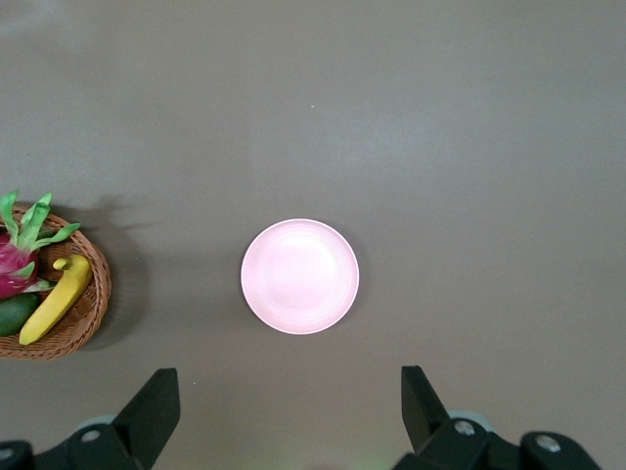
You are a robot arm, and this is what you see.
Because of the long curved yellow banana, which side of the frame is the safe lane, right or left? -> right
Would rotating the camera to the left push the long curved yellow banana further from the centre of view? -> no
